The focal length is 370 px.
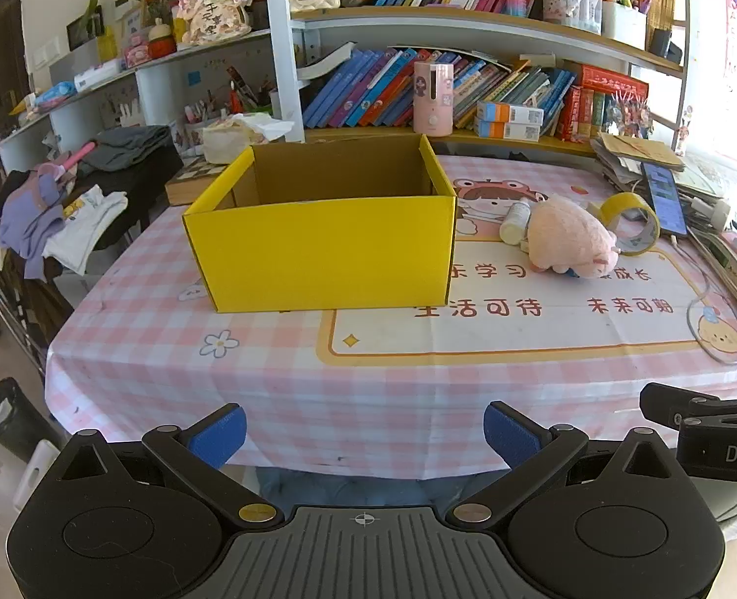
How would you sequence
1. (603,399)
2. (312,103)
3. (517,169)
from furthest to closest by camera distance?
1. (312,103)
2. (517,169)
3. (603,399)

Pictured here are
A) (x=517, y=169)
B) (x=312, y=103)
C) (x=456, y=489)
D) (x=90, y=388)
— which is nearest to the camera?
(x=90, y=388)

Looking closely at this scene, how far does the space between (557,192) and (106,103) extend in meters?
1.382

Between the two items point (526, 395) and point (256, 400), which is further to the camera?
point (256, 400)

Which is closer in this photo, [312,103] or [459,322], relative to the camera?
[459,322]

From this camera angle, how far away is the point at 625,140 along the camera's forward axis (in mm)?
586

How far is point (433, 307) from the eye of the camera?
0.358 m

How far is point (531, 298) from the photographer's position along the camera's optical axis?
0.364 m

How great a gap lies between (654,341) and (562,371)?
139 millimetres

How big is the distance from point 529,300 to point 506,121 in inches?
20.70

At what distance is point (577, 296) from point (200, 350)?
0.399m

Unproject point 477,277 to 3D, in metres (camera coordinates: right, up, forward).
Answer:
(0.120, 0.025, 0.394)

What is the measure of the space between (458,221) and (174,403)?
427mm

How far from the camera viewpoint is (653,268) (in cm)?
40.4

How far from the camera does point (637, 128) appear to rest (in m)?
0.642

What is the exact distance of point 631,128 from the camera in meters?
0.643

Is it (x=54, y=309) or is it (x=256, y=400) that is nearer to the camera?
(x=256, y=400)

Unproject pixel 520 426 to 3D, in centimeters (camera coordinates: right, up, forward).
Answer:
(4.9, -4.1, 10.6)

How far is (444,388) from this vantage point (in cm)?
29.0

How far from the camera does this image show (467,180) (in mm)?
616

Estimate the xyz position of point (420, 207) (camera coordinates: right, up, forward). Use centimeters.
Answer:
(4.2, 7.4, 28.9)

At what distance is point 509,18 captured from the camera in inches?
21.50

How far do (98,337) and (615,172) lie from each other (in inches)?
34.41
